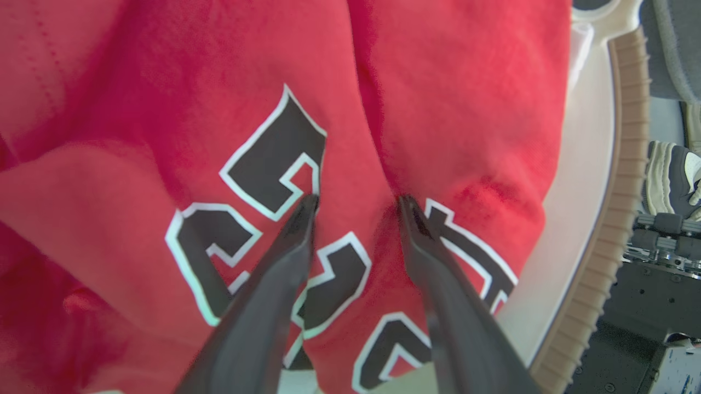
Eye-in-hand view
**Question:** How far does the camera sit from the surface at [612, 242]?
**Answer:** Estimated at 0.102 m.

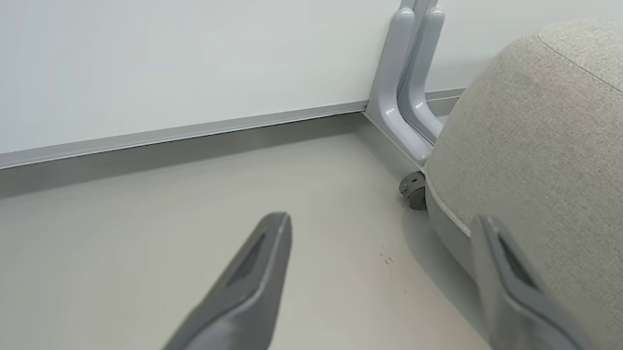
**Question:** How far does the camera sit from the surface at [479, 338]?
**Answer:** Estimated at 0.531 m.

